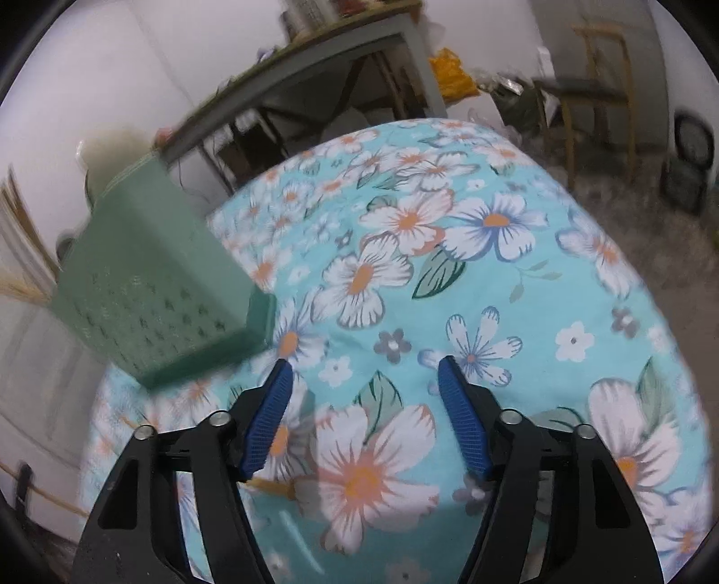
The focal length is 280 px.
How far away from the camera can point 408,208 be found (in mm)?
193

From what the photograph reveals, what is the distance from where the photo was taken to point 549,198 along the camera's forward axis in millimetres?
150

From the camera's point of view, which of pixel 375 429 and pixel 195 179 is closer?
pixel 375 429

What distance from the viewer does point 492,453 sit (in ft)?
0.20

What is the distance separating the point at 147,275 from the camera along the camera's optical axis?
11.8cm

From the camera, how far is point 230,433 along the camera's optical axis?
6.8 cm

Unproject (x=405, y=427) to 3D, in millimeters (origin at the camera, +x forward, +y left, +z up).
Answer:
(104, -16, -54)

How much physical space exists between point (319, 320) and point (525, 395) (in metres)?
0.12

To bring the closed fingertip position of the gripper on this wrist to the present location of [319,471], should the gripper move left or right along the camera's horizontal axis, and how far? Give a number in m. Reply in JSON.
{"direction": "left", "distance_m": 0.022}

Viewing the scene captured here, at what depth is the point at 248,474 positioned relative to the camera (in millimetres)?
61

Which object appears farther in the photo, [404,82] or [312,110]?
[312,110]

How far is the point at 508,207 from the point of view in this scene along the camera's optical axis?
15.2 centimetres

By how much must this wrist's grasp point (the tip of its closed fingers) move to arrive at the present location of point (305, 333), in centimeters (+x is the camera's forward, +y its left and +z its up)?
(3.1, 3.8, 1.4)

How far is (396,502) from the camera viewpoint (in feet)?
0.28

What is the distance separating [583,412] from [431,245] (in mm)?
120

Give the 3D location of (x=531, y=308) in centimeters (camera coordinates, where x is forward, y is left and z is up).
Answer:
(10.9, -7.4, -0.6)

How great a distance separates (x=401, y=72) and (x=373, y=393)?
1.61 m

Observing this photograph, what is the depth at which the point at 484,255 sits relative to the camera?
0.14 meters

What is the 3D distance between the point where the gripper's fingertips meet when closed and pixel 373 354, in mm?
9

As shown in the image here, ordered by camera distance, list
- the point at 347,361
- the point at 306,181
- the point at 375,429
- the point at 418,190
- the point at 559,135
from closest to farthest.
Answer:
the point at 375,429
the point at 347,361
the point at 418,190
the point at 306,181
the point at 559,135

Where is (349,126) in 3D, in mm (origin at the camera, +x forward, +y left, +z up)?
(1007, 75, 709)

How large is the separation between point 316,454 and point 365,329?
2.68 inches

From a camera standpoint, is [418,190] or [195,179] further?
[195,179]

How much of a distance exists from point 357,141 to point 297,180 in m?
0.10

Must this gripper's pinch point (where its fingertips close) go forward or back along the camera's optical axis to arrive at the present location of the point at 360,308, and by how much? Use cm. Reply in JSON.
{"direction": "forward", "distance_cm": 2.4}

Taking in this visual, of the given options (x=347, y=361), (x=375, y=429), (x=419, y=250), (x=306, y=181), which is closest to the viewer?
(x=375, y=429)

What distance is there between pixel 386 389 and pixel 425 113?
1.43 m
